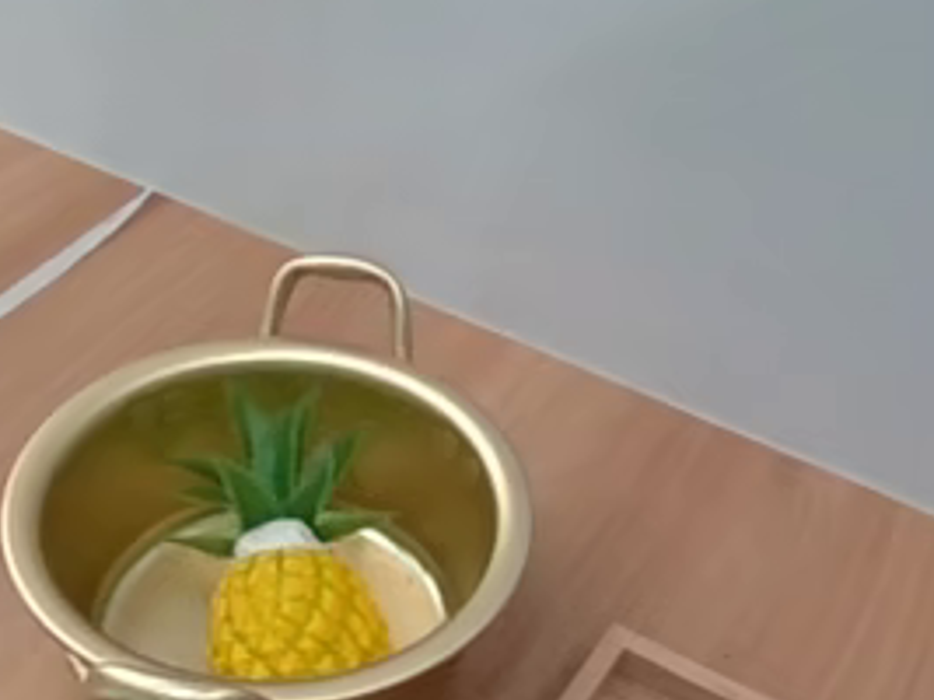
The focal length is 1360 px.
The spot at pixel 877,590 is 0 inches above the table.
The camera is 15 inches above the table.
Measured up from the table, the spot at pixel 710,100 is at 5 inches.
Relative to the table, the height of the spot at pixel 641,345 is 1 inch.
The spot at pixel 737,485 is 0 inches above the table.
